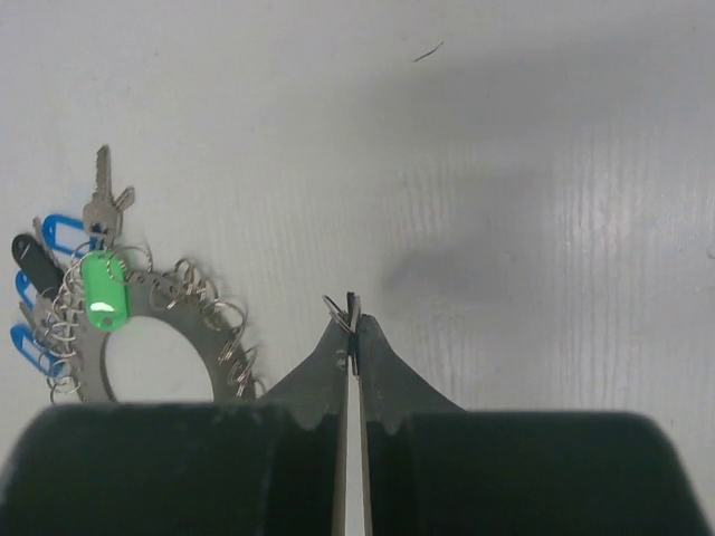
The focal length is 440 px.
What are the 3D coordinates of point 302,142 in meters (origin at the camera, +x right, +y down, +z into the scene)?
(-0.026, -0.061, 0.202)

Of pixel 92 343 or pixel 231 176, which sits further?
pixel 92 343

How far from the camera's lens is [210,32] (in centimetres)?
20.6

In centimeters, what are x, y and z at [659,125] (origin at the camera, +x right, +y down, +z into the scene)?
(10.8, -5.3, 15.5)

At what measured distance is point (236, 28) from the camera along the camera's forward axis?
0.201 meters

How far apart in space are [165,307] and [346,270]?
0.114 meters

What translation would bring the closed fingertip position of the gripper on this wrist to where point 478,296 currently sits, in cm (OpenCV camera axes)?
(5.4, -0.8, 4.0)

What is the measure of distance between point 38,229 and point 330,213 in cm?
20.1

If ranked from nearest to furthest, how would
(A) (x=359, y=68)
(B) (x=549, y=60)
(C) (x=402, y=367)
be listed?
(C) (x=402, y=367) → (B) (x=549, y=60) → (A) (x=359, y=68)

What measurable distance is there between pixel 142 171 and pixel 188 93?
2.03 inches

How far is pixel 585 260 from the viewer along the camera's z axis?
17.2 centimetres

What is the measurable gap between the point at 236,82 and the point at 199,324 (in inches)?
5.08

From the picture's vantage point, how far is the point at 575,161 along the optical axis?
16.6cm

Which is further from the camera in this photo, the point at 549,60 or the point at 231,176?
the point at 231,176

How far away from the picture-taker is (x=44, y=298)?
0.927 feet

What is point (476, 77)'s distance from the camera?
6.77 inches

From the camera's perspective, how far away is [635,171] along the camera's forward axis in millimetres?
160

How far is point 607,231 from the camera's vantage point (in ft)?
0.550

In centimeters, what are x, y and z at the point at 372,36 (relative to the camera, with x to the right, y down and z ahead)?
(0.6, -10.0, 18.2)

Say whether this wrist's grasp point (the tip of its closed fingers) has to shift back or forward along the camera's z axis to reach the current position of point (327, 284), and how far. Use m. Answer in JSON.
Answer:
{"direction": "forward", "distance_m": 0.063}

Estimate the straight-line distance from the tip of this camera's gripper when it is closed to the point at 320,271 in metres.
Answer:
0.068

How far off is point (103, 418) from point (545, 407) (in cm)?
19.2

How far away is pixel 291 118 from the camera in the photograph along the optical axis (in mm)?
202

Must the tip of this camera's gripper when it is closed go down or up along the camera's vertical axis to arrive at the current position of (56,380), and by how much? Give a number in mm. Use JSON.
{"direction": "down", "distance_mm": 56}

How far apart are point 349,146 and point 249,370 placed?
5.13 inches

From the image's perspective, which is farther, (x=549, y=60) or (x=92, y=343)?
(x=92, y=343)

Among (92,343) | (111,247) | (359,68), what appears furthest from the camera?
(92,343)
